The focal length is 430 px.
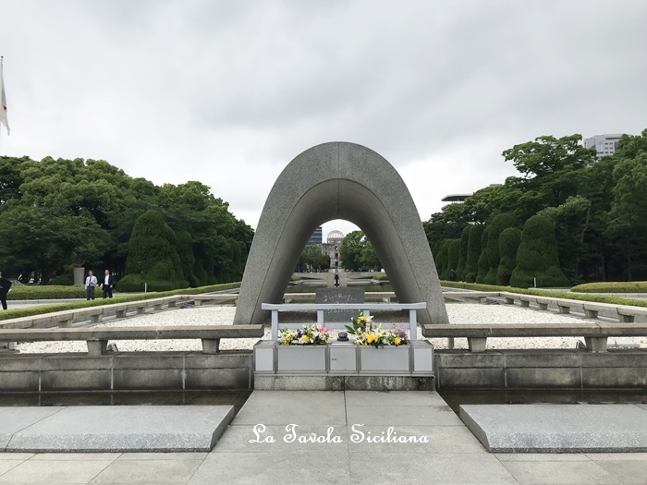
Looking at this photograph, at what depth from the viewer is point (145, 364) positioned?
21.8 ft

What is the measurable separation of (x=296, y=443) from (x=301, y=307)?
2.57 m

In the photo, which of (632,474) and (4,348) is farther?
(4,348)

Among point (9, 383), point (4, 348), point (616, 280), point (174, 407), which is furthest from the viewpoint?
point (616, 280)

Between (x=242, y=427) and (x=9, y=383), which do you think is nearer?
(x=242, y=427)

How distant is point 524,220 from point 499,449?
131 ft

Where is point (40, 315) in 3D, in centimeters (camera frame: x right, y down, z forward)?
(-797, 205, 1222)

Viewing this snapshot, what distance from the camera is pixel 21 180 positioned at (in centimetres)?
4297

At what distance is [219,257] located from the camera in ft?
134

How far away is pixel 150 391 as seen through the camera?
6.62m

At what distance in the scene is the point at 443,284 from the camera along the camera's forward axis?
118 feet

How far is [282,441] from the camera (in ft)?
14.6

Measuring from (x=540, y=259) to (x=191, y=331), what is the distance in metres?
27.1

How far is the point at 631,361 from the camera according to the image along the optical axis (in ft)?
21.2

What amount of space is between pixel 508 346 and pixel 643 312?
5.43 m

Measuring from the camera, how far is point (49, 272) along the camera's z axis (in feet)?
108

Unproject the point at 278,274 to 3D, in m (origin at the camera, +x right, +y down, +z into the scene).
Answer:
(-1.20, 0.87, 11.67)

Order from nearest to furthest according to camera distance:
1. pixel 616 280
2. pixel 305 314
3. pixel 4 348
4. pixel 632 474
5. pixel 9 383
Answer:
pixel 632 474
pixel 9 383
pixel 4 348
pixel 305 314
pixel 616 280

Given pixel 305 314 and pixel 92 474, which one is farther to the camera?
pixel 305 314

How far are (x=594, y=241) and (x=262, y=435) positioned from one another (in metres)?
43.2

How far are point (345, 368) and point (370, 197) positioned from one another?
15.9 ft

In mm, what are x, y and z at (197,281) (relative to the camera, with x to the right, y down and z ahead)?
(-10115, 3112, 34812)

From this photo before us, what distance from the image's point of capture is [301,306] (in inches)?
263
